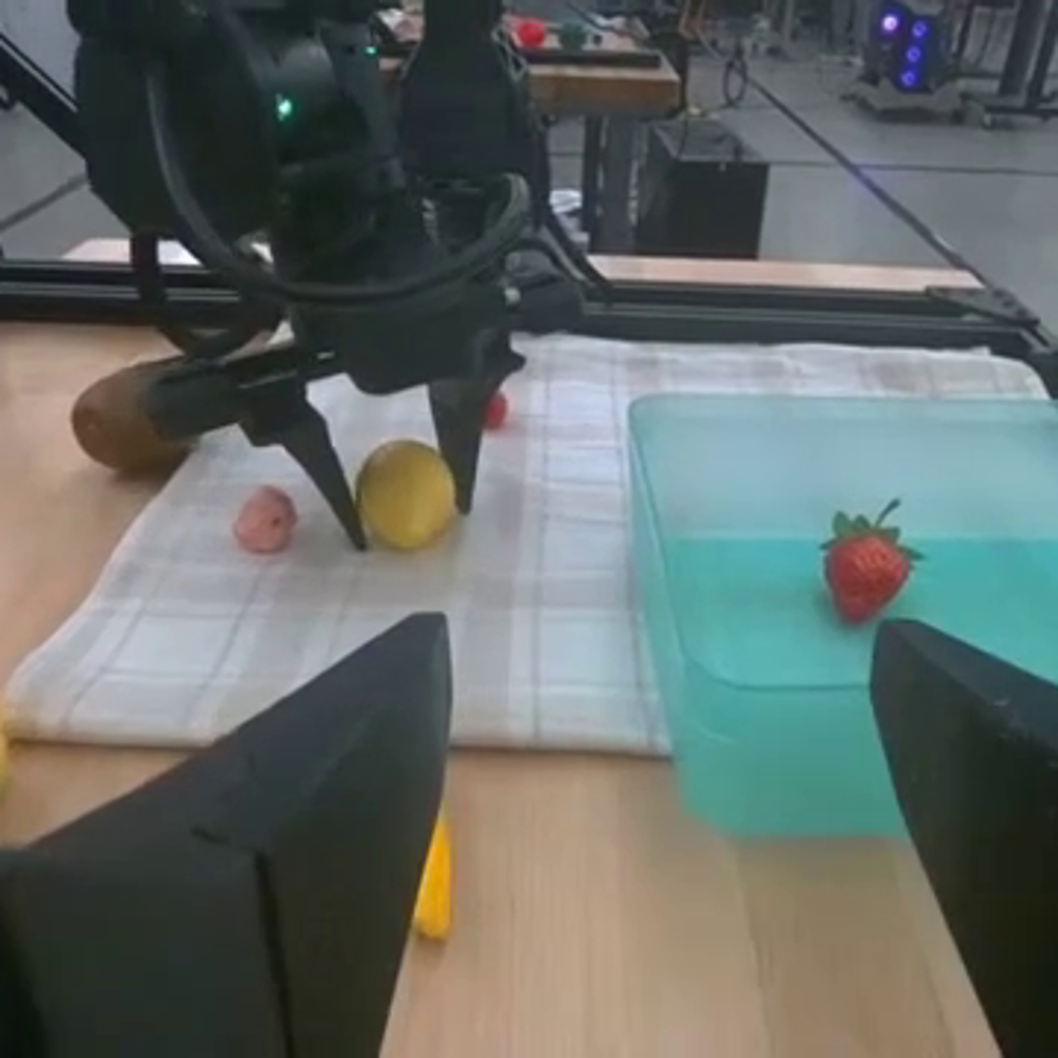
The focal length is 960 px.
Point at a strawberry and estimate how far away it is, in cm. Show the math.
Position in the image: (865, 562)
Opposite edges: (856, 516), (885, 602)
Apparent size = √((885 - 856)² + (602 - 516)²) = 91 px
Actual size ≈ 3.7 cm
Depth = focal length × actual size / apparent size = 960 × 3.7 / 91 = 39.0 cm
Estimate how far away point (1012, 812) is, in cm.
7.8
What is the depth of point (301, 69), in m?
0.284
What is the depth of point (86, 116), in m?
0.289
